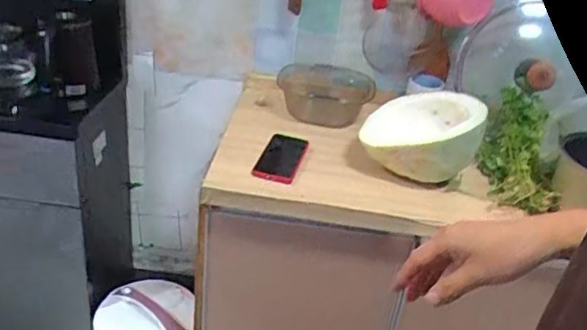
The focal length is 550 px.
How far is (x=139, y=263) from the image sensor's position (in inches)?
63.55

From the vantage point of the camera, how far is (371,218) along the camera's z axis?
97.8cm

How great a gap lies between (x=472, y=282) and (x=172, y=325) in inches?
39.06

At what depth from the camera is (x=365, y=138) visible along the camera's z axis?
1.06 meters

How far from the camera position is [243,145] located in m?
1.07

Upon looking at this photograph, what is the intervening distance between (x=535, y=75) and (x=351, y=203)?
0.52 m

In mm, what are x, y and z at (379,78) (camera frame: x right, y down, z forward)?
(200, -201, 1274)

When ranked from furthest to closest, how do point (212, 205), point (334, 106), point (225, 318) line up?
point (334, 106) > point (225, 318) > point (212, 205)

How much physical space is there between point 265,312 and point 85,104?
0.64 m

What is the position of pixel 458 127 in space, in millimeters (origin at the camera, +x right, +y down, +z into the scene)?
(296, -66, 984)

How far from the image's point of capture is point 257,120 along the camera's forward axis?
117.7 centimetres

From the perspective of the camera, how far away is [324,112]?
136.0cm

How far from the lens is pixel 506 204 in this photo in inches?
39.51

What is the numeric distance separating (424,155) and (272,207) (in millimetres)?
298

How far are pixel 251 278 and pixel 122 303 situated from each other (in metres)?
0.38

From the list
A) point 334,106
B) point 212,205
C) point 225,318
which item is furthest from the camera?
point 334,106

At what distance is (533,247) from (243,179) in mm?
611

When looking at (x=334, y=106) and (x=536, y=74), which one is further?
(x=334, y=106)

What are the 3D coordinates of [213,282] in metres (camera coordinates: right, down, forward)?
(-0.166, 0.245, 1.145)

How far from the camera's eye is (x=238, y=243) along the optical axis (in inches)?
43.13

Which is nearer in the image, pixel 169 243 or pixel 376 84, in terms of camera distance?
pixel 376 84

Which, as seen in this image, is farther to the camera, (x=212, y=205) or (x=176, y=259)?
(x=176, y=259)

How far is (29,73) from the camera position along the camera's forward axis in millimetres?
1299
